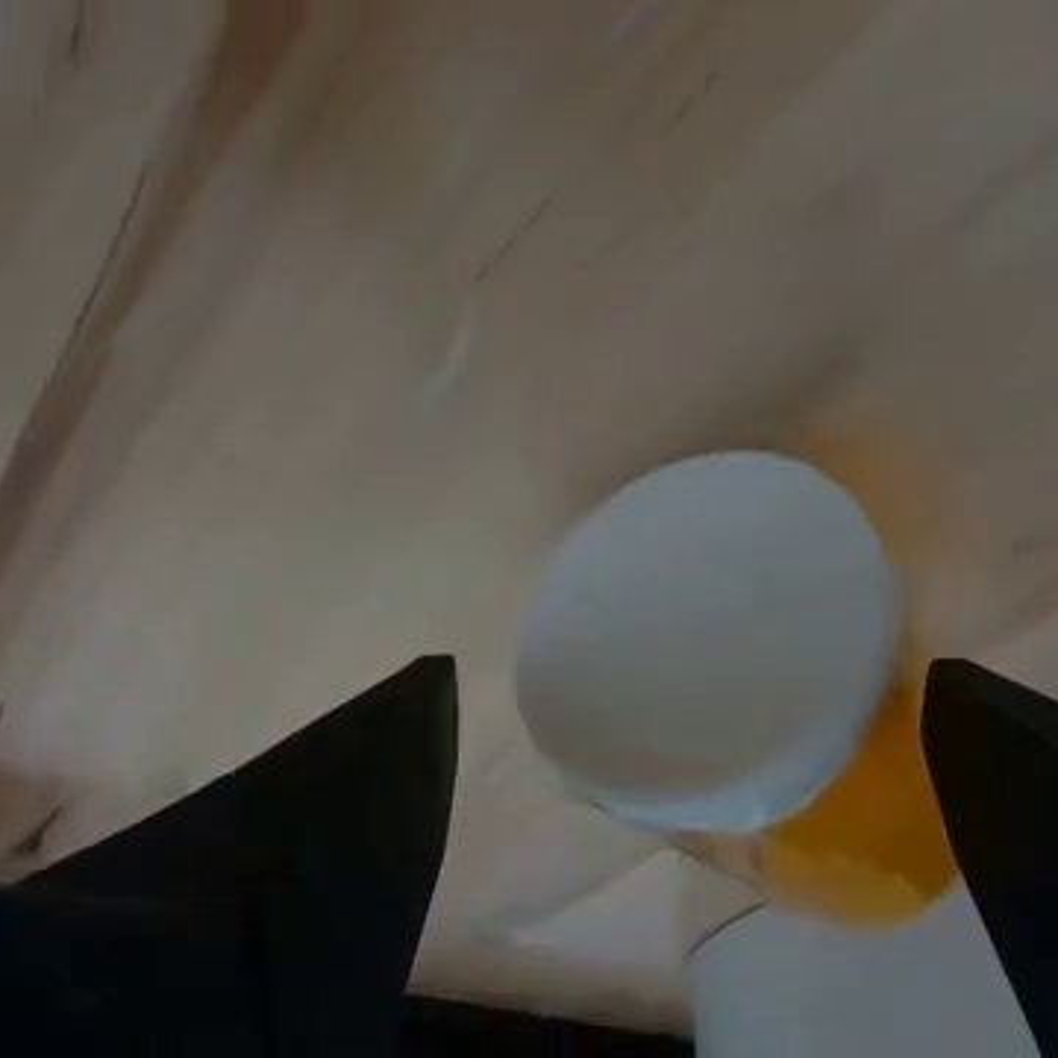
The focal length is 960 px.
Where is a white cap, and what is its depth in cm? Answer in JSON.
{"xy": [712, 621], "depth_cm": 10.3}
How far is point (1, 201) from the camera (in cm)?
9.1
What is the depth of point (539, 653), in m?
0.11
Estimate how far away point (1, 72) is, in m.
0.08
